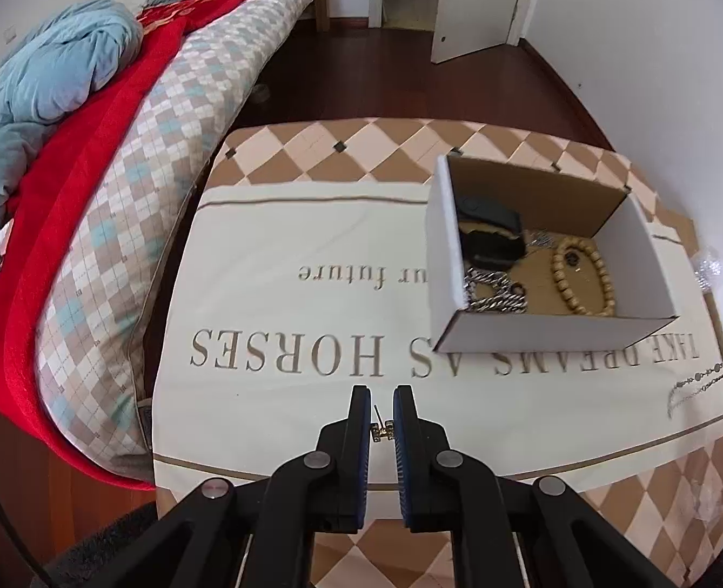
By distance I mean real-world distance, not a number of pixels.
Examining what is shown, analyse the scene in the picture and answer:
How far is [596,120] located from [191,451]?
64.15 inches

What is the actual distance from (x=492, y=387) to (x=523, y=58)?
6.855ft

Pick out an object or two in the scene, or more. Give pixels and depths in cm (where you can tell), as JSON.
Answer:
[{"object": "open white cardboard box", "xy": [549, 330], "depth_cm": 17.9}, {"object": "cream cloth", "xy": [289, 319], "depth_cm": 23.8}, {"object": "silver chain bracelet", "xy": [495, 292]}, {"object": "silver chain necklace", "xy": [701, 381]}, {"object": "wooden bead bracelet", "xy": [584, 278]}, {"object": "black band", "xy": [490, 235]}]

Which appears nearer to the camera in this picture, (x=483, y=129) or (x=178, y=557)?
(x=178, y=557)

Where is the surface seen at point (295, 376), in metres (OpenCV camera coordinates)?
(-0.045, 0.056, 0.219)

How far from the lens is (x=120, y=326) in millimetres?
260

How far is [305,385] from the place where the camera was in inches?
8.51

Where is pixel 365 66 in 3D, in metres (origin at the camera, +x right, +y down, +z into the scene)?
(0.004, -1.035, 1.256)

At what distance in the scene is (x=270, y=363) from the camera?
223mm

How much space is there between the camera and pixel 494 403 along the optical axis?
20.8 cm

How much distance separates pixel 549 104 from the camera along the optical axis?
3.866 ft

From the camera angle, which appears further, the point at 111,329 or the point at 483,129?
the point at 483,129

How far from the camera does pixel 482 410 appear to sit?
0.21m

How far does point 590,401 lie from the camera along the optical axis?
0.20 m

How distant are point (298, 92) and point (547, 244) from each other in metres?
1.25

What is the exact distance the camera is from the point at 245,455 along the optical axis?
19.4 cm

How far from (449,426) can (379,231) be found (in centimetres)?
16.2

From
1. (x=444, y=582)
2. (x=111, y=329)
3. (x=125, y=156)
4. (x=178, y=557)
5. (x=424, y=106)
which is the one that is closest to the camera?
(x=178, y=557)
